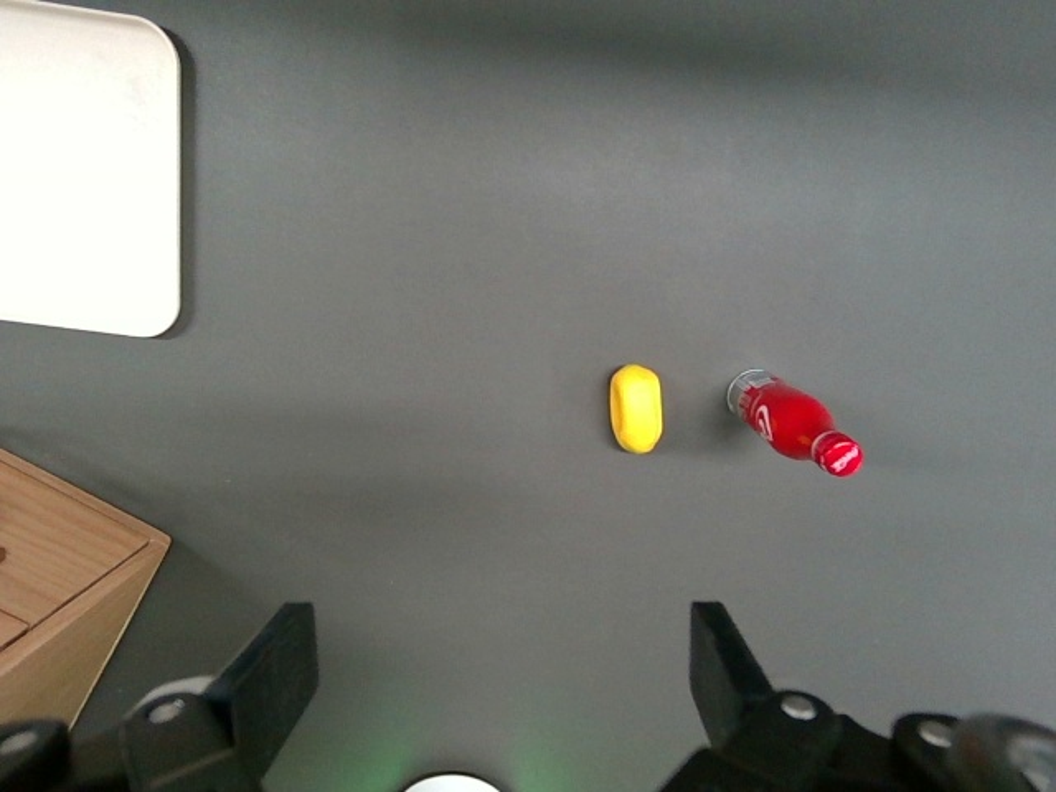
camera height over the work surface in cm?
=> 58.5
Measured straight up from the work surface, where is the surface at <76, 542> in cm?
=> 6.4
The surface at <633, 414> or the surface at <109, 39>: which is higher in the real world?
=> surface at <633, 414>
